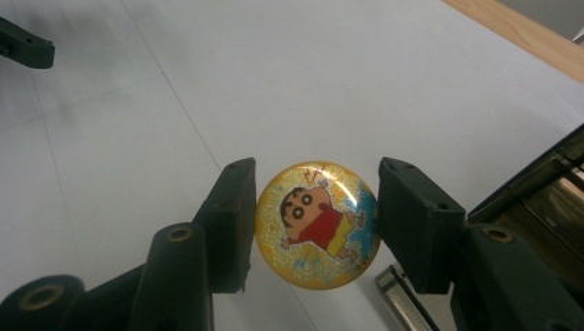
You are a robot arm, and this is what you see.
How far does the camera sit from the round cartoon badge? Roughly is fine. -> Approx. 83 mm
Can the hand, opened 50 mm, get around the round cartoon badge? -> Yep
